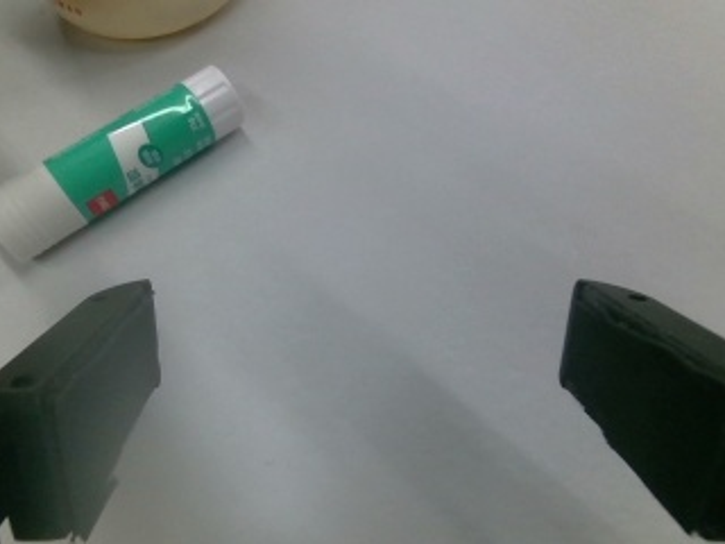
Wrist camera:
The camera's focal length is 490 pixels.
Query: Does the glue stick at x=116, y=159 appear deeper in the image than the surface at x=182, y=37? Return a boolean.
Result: false
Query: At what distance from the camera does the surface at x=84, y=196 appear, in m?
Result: approximately 0.16 m
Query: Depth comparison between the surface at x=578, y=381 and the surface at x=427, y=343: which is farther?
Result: the surface at x=427, y=343
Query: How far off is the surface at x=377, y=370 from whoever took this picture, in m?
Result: approximately 0.15 m
